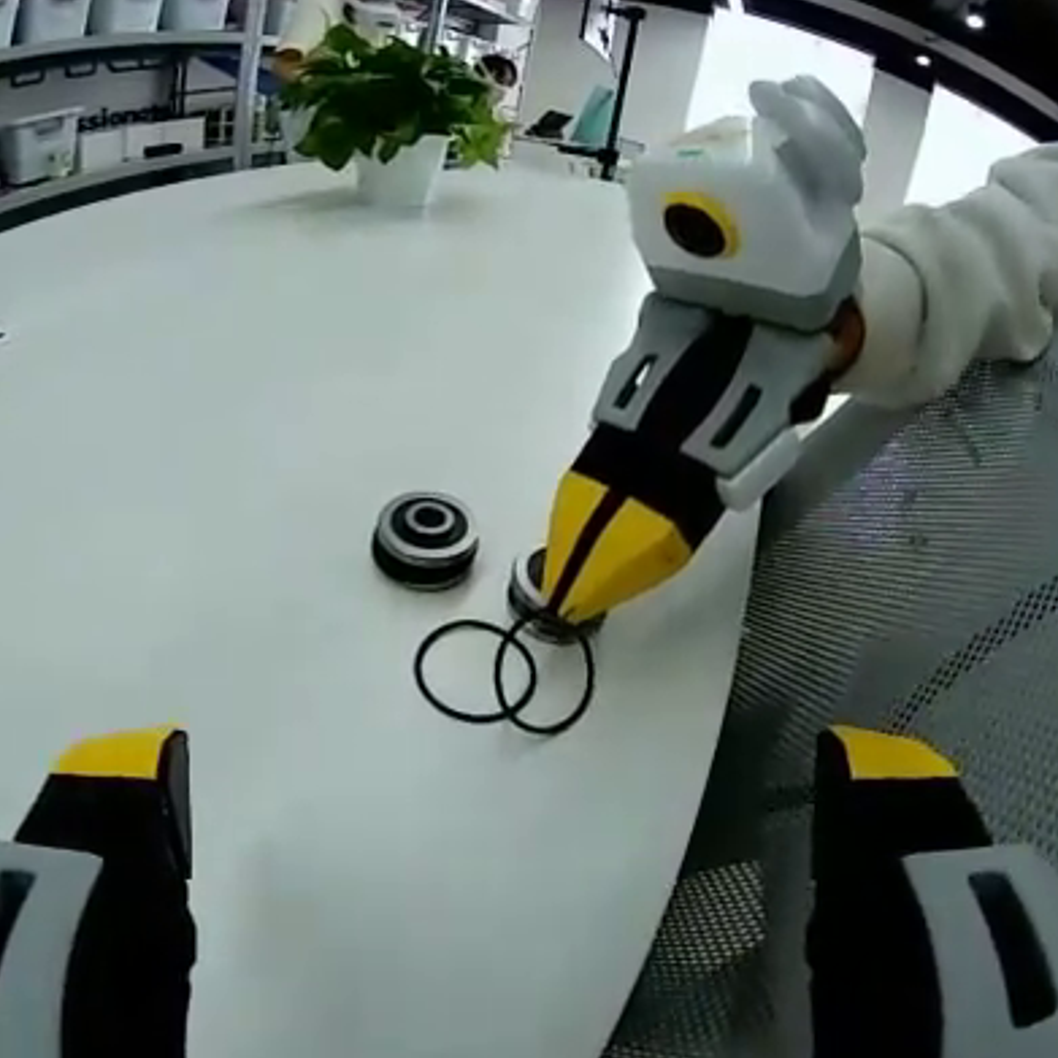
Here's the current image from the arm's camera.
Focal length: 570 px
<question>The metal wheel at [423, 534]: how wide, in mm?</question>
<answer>Probably around 42 mm.</answer>
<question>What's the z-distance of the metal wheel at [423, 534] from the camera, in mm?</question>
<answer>It's roughly 225 mm from the lens.</answer>
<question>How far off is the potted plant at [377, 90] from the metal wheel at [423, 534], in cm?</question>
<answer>Around 77 cm, point to point.</answer>
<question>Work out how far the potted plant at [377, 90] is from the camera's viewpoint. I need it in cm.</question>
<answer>68 cm from the camera.</answer>
